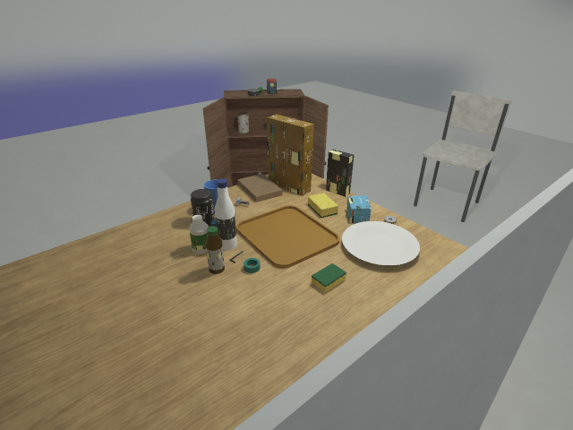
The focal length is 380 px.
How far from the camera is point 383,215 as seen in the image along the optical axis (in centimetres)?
139.4

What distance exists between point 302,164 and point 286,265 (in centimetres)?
47.6

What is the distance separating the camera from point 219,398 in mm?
773

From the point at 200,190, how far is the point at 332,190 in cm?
54.1

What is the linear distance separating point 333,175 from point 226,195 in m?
0.539

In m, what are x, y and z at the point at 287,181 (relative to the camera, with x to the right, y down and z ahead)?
(0.005, -0.137, 1.537)

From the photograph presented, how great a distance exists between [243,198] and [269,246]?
0.346 m

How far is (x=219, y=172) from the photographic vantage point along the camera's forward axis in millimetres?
2775

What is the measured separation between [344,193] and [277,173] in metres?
0.288

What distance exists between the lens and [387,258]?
116.7 centimetres

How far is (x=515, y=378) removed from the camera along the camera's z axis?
1.742 metres

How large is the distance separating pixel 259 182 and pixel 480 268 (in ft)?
3.721

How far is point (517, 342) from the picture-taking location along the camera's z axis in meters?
1.141

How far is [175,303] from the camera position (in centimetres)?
100.3

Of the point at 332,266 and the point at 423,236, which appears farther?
the point at 423,236

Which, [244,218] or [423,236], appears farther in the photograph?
[244,218]

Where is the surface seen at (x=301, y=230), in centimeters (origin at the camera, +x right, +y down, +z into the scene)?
(5.1, 5.4, 129.8)

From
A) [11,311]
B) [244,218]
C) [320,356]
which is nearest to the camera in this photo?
[320,356]

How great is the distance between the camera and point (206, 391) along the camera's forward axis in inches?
30.97

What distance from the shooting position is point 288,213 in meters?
1.395

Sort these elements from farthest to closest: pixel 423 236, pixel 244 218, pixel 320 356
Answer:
pixel 244 218 > pixel 423 236 > pixel 320 356

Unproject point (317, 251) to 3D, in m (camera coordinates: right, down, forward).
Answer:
(0.097, 0.113, 1.181)

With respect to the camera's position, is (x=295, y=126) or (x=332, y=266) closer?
(x=332, y=266)
